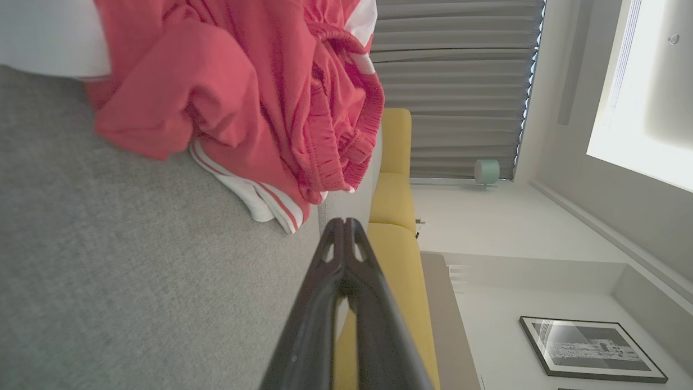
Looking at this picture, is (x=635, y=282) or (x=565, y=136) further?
(x=565, y=136)

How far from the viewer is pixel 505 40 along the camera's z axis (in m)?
3.149

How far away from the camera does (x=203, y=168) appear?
155mm

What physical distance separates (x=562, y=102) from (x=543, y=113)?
0.708ft

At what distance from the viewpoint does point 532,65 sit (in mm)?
3201

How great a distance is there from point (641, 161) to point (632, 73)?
30.13 inches

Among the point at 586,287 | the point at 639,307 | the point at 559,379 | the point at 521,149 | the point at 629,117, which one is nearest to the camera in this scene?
the point at 559,379

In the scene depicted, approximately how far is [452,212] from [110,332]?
9.274ft

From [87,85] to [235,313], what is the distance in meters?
0.156

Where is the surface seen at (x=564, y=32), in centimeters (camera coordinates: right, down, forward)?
(240.9, -179.9, 301.6)

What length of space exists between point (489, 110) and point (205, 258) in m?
3.898

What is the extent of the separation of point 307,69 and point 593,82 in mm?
3663

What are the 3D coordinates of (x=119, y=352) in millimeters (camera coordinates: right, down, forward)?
(-97, 67, 109)

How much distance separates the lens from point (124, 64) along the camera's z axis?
0.276 feet

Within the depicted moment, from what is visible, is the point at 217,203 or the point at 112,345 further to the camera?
the point at 217,203

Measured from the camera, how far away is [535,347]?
1.518 m

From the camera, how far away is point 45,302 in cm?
8.4

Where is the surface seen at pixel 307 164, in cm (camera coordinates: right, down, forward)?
(-2.2, -1.7, 15.5)

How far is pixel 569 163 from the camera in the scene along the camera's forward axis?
2945mm

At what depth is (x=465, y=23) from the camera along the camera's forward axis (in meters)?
3.137

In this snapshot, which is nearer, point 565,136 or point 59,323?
point 59,323

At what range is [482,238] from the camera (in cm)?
220.7

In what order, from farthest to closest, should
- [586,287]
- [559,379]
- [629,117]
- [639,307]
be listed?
[629,117], [586,287], [639,307], [559,379]
